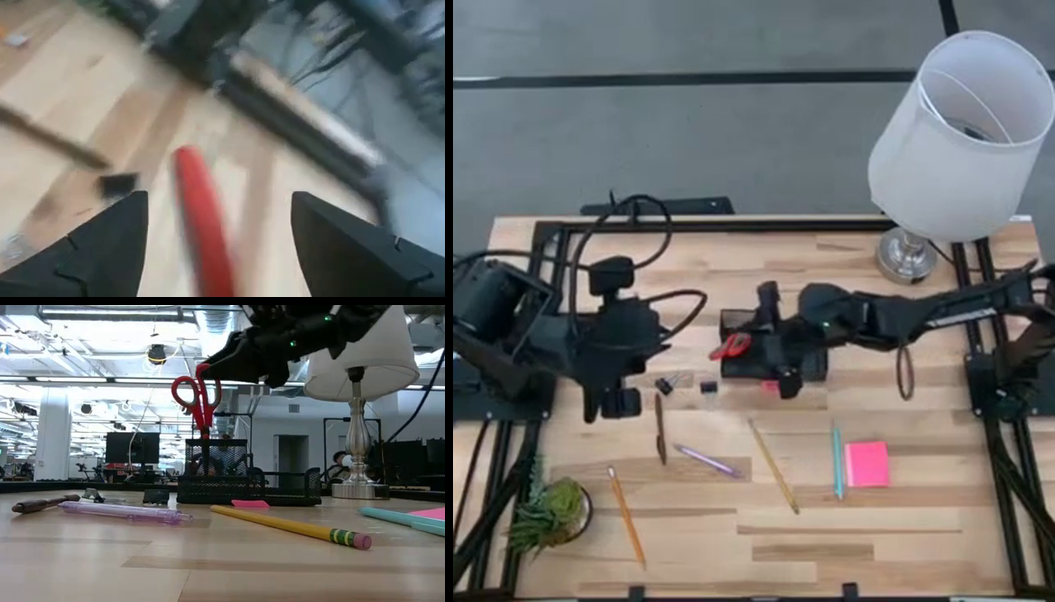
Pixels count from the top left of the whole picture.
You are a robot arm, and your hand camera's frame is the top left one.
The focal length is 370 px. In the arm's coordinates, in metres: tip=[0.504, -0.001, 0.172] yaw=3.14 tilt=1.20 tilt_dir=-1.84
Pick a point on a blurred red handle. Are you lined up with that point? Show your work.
Blurred red handle: at (205, 232)
Going straight down, the gripper lands at: (187, 230)
Gap right in the picture ≈ 0.006 m
Gap up in the picture ≈ 0.001 m
Picture right, in the arm's axes = (cos(yaw), sin(yaw)) = (cos(3.14), sin(3.14)) = (-1.000, 0.002)
Picture up, in the arm's axes = (-sin(yaw), cos(yaw)) = (-0.002, -1.000)
Move = gap right × picture right + gap up × picture up = 0.006 × (-1.000, 0.002) + 0.001 × (-0.002, -1.000) = (-0.006, -0.001) m
Target = tip + move = (0.504, -0.001) + (-0.006, -0.001) = (0.498, -0.002) m
Length of the move = √((-0.006)² + (-0.001)²) = 0.006 m
Lined up (within 0.02 m)? 0.006 < 0.02, so yes
